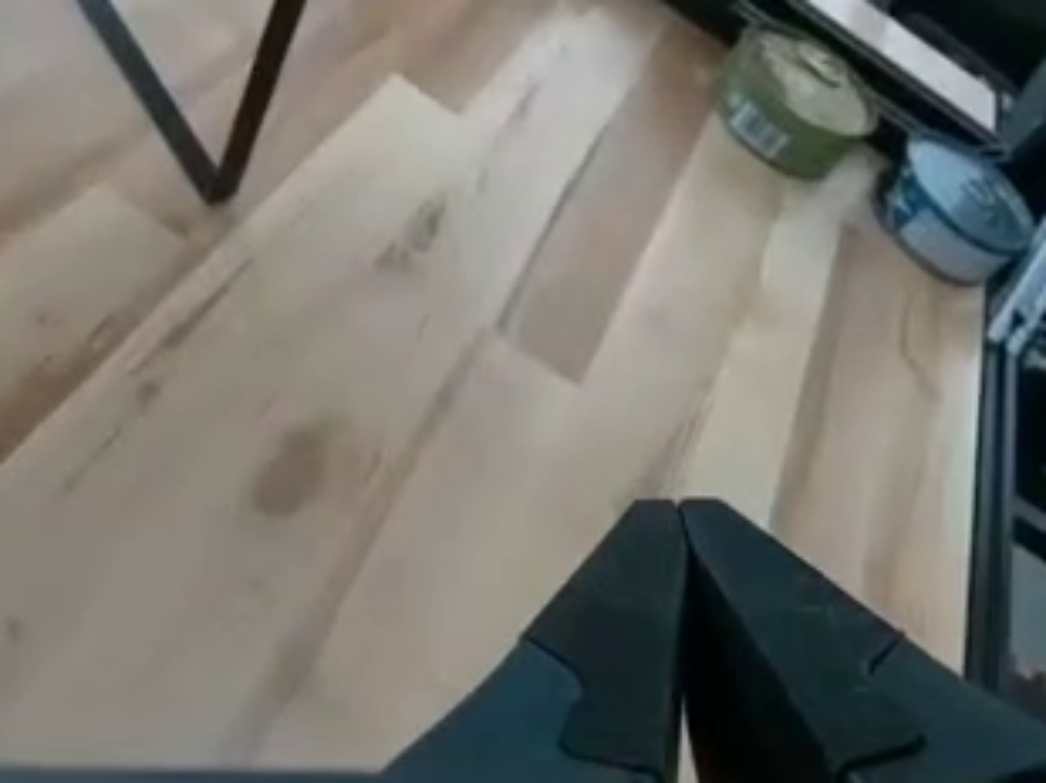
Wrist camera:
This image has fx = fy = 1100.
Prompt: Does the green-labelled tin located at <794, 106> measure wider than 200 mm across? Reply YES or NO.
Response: NO

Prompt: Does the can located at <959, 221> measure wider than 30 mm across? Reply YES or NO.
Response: YES

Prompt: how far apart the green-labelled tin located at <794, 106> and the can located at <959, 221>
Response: 107 mm

